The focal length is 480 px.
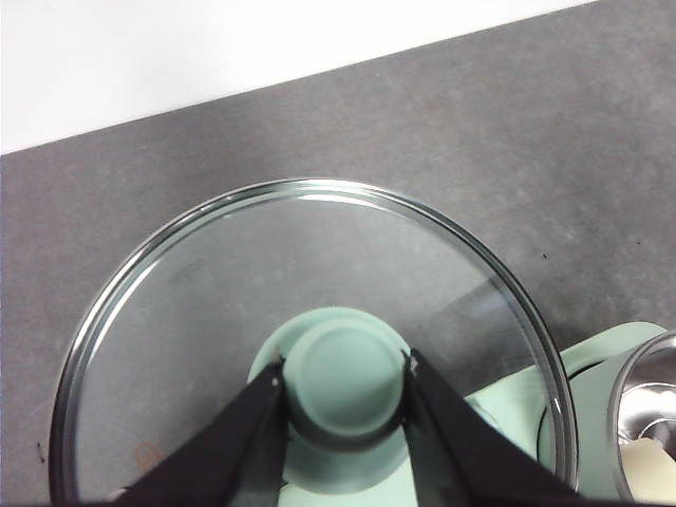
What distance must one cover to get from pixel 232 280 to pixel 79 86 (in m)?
0.353

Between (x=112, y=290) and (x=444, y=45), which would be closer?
(x=112, y=290)

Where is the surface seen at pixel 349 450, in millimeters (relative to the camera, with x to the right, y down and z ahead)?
(1, 43, 105)

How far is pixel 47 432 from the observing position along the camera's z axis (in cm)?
35.7

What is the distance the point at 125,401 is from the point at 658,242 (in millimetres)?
512

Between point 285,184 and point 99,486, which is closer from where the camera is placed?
point 99,486

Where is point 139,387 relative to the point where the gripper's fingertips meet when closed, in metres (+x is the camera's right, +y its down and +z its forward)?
(-0.066, 0.013, 0.030)

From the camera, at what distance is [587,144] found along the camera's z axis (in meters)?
0.530

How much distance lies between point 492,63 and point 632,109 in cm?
16.9

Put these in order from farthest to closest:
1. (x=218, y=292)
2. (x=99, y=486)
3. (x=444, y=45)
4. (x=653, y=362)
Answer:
(x=444, y=45)
(x=653, y=362)
(x=218, y=292)
(x=99, y=486)

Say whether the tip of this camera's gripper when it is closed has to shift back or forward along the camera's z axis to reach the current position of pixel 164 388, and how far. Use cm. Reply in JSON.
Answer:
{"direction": "forward", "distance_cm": 3.4}

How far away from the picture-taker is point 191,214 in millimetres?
161

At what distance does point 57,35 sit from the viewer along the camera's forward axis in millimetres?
375

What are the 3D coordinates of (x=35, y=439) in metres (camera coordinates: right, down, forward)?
(-0.229, 0.137, 0.354)

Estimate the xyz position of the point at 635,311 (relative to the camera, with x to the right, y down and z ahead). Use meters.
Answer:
(0.270, 0.053, 0.450)

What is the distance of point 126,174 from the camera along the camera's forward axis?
1.496ft

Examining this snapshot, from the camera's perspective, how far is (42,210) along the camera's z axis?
432 millimetres

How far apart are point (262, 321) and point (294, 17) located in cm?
38.1

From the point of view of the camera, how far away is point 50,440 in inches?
5.36

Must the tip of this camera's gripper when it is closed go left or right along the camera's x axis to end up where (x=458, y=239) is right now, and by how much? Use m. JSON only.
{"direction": "right", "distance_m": 0.041}

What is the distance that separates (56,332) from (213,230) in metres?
0.300

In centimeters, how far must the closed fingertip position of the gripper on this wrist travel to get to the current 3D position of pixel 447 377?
27.8

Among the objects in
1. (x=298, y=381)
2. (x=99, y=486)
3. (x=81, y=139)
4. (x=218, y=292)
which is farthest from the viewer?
(x=81, y=139)

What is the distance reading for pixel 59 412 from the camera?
0.139 meters

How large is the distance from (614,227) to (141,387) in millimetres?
479

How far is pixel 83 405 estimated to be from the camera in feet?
0.465

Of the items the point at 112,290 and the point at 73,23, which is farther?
the point at 73,23
